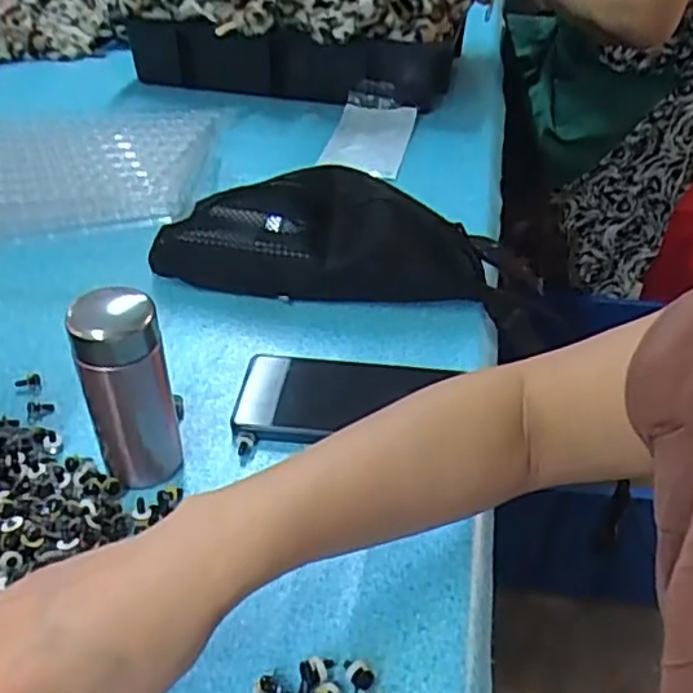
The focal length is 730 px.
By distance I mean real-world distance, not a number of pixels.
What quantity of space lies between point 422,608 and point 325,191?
357 mm

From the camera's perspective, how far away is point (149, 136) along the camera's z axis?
731 mm

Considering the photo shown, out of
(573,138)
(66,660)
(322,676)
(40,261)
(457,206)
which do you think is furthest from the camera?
(573,138)

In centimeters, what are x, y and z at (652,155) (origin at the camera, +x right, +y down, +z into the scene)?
(57.1, -35.6, 135.6)

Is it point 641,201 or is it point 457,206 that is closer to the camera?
point 457,206

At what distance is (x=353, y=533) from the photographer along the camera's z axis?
356 millimetres

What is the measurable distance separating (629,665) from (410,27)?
1.026 metres

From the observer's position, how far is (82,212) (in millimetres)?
605

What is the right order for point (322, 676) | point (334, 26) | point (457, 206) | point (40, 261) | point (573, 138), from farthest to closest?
point (573, 138) → point (457, 206) → point (334, 26) → point (40, 261) → point (322, 676)

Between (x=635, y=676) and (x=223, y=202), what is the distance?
3.344 ft

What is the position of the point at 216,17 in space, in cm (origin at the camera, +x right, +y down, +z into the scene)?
(-14.8, -37.4, 82.5)

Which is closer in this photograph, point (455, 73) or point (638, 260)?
point (455, 73)

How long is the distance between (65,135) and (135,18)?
0.224m

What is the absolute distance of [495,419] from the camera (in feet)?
1.248

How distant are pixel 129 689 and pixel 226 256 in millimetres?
393

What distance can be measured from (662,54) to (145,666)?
132.7cm

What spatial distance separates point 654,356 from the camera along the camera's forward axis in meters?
0.323

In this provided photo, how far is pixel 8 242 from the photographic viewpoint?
0.610 metres

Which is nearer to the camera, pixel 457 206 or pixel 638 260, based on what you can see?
pixel 457 206

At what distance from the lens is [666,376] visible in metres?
0.317

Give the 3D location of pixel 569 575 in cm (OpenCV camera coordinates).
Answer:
(38.0, 39.1, 123.5)

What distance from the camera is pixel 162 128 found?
0.743 m

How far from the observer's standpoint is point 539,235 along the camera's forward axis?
5.129ft
